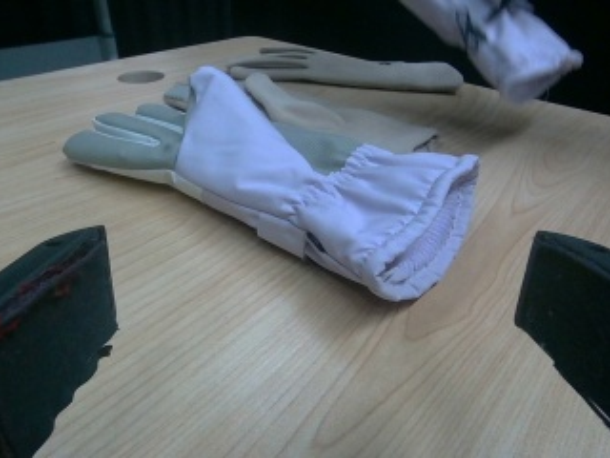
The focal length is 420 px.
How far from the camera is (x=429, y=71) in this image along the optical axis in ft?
1.506

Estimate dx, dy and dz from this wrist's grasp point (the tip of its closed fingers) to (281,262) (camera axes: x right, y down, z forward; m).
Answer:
(-0.014, 0.009, 0.088)

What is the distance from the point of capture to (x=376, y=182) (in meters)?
0.204

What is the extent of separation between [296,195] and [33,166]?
7.62 inches

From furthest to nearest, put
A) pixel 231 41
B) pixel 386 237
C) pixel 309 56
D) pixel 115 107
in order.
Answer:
pixel 231 41 > pixel 309 56 > pixel 115 107 > pixel 386 237

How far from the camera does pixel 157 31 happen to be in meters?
0.873

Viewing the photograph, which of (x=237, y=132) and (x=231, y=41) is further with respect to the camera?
(x=231, y=41)

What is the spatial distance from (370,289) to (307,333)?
31 millimetres

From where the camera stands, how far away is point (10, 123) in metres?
0.320

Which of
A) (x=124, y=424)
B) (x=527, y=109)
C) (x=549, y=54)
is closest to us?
(x=124, y=424)

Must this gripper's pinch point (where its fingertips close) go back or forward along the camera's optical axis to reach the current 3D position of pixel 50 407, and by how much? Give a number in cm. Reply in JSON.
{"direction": "back", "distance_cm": 4.8}

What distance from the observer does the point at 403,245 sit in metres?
0.171

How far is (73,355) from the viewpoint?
2.82 inches

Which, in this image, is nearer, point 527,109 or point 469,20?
point 469,20

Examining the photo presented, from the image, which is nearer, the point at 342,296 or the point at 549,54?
the point at 342,296

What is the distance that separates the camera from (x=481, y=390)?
0.152m

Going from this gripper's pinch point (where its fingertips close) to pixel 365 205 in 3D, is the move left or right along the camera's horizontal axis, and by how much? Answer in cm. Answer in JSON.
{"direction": "right", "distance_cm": 2.6}

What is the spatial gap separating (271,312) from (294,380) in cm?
3.4

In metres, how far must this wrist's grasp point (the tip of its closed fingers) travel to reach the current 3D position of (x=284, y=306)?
0.070

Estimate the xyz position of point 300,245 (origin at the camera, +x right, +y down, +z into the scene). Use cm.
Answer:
(-0.3, 0.8, 19.2)

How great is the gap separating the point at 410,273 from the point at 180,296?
0.100 meters

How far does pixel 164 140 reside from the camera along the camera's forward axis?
0.801ft

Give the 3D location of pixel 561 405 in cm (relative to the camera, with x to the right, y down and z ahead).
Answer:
(8.9, 6.1, 14.9)

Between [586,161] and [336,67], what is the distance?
24.9 cm

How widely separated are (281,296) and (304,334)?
2.3 cm

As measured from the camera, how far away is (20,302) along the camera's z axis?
59 mm

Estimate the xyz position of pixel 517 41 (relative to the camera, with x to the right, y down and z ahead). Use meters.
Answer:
(0.152, -0.135, 0.306)
